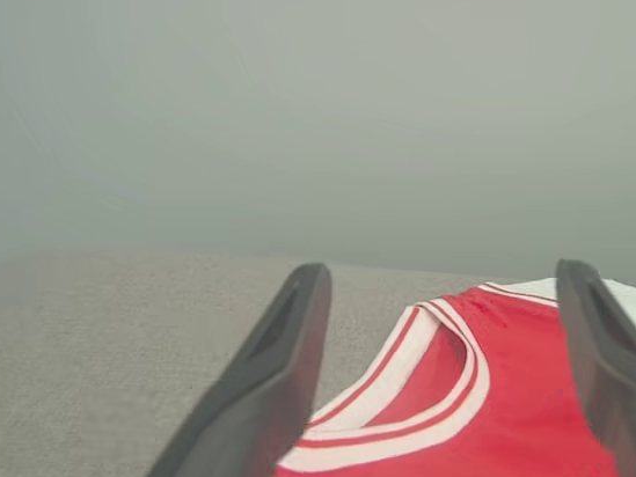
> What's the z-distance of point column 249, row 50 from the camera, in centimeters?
approx. 57.8 cm
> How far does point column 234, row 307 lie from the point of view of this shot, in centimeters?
approx. 36.5 cm
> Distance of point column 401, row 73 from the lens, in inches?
approx. 22.2 in
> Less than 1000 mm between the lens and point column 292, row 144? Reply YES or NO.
YES
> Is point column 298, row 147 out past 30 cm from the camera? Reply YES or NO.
YES
